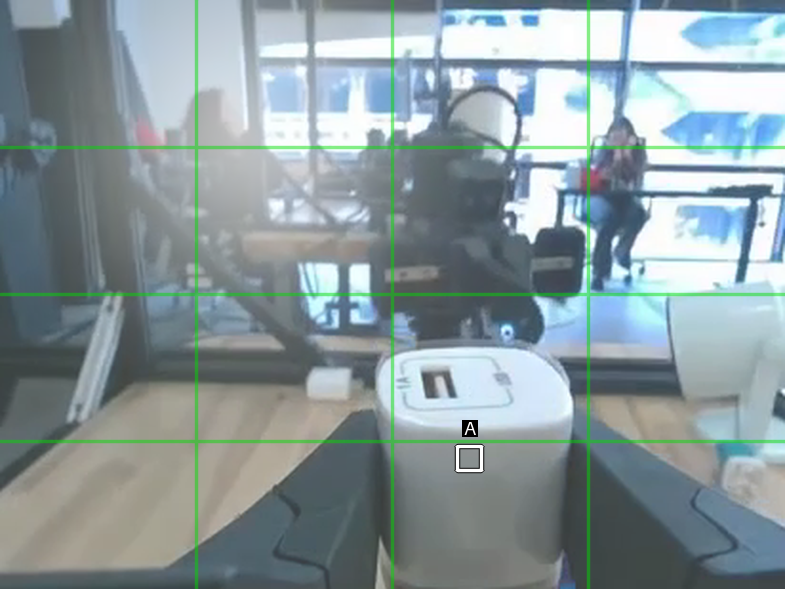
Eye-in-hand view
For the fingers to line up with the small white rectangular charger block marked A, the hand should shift 3 mm to the left.
